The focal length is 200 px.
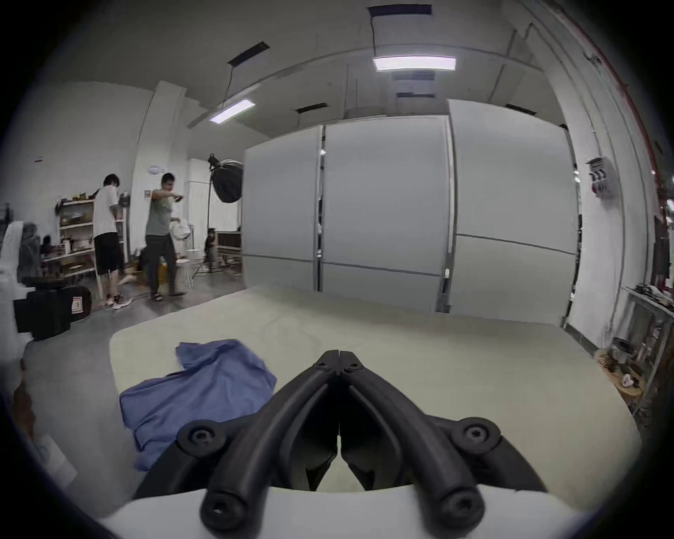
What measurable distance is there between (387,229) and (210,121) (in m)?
7.151

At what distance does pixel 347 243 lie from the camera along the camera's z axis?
156.2cm

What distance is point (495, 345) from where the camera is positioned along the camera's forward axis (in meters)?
0.606

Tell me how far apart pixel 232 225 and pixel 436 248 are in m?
6.193

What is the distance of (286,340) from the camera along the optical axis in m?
0.692

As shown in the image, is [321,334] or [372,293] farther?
[372,293]

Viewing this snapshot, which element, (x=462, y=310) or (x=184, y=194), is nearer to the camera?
(x=462, y=310)

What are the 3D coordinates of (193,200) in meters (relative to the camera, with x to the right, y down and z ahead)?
(-4.138, -2.019, 4.586)

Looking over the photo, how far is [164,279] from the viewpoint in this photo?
8.400ft

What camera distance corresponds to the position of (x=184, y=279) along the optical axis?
2539mm

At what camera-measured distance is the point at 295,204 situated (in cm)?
167.9

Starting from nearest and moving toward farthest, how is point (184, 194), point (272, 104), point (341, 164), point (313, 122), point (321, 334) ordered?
point (321, 334) < point (341, 164) < point (184, 194) < point (272, 104) < point (313, 122)

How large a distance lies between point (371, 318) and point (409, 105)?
6.664 metres

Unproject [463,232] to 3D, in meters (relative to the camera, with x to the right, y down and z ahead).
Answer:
(0.876, -0.263, 1.191)

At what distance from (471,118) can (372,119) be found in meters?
0.800

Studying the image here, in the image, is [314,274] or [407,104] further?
[407,104]

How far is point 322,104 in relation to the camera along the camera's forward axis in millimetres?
5188

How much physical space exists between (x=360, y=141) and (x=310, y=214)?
0.736 meters

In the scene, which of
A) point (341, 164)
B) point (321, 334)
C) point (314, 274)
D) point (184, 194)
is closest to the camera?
point (321, 334)

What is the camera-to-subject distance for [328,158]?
1503 millimetres

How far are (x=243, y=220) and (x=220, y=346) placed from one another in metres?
1.743

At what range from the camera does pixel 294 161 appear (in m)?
1.610

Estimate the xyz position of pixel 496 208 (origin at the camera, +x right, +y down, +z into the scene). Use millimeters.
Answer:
(1112, -431, 1059)
